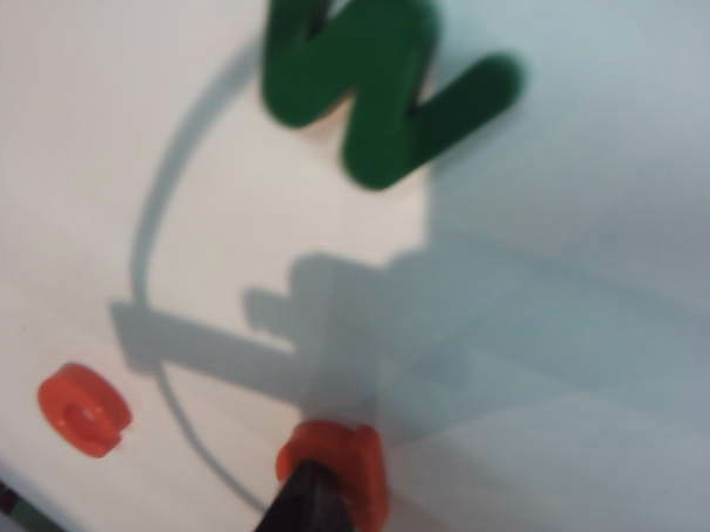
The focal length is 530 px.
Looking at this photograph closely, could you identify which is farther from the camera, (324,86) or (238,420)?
(238,420)

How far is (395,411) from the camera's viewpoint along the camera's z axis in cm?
9.1

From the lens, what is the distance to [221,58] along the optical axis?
74 mm

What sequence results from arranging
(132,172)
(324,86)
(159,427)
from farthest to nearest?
(159,427), (132,172), (324,86)

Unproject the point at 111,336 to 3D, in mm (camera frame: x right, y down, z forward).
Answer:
(-51, 15, 113)

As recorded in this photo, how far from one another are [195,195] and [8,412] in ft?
0.353

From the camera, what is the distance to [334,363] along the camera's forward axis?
0.301ft

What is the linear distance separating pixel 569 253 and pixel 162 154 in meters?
0.063

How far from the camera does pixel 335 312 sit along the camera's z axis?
86 millimetres

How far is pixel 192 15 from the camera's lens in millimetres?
73

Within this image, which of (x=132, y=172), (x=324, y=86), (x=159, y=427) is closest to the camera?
(x=324, y=86)

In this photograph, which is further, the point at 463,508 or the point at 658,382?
the point at 463,508

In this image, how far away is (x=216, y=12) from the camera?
0.071m

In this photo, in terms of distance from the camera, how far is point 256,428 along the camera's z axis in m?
0.109

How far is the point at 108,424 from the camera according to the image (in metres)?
0.121

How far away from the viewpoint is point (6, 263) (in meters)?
0.116

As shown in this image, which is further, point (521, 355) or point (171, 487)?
point (171, 487)

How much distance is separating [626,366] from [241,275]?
60 mm

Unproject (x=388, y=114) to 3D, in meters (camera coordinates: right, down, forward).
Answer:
(0.004, -0.018, 0.063)

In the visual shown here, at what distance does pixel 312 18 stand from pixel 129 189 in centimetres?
4.8

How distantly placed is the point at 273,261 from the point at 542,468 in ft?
0.178

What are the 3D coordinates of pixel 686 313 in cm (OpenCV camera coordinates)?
(4.0, 0.6, 6.5)

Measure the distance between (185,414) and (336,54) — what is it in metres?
0.086
